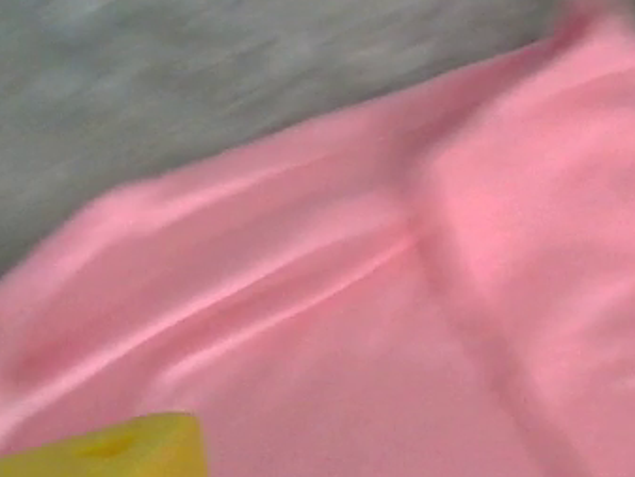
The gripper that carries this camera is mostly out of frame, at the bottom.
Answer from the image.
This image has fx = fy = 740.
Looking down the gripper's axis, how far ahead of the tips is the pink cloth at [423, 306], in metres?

0.107

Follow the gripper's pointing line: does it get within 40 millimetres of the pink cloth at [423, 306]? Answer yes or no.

No

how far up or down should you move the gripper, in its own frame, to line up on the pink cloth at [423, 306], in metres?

0.053 down

